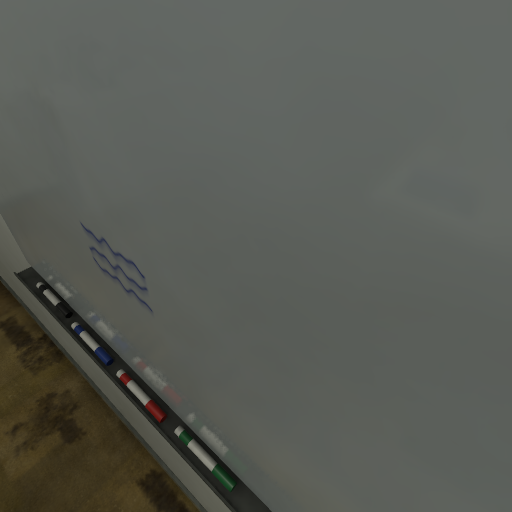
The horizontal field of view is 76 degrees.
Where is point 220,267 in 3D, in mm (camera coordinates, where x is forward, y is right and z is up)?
(236, -25, -8)

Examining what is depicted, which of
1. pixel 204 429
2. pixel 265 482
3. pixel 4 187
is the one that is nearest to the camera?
pixel 265 482

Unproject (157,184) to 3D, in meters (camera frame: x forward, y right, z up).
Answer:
(0.234, -0.070, 0.051)

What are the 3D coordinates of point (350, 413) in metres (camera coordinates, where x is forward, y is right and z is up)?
(0.222, 0.064, -0.107)

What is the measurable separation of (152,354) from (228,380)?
0.635 ft

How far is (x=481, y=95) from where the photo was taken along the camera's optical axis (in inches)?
3.72

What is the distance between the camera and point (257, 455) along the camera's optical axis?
1.325ft

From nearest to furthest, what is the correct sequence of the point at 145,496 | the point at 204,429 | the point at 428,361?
1. the point at 428,361
2. the point at 204,429
3. the point at 145,496

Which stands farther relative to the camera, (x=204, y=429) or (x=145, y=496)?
(x=145, y=496)

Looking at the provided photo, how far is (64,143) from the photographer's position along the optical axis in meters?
0.304

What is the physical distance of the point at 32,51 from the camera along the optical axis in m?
0.254

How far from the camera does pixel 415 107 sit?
10.7 cm

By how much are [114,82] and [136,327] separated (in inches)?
13.59

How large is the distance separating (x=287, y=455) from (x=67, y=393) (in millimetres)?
1396

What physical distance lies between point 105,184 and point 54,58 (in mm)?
97

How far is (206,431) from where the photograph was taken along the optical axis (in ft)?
1.675

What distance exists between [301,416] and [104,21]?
0.304m

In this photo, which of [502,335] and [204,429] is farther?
[204,429]

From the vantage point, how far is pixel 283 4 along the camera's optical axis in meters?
0.117

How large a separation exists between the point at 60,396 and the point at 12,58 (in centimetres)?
147.0

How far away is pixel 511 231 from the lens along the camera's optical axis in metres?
0.107

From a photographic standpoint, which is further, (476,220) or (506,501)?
(506,501)

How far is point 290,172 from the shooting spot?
0.153 meters
